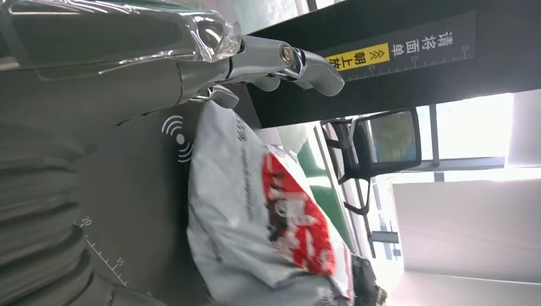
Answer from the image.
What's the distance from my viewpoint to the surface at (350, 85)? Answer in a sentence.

The picture puts the surface at (350, 85) at a depth of 0.335 m.

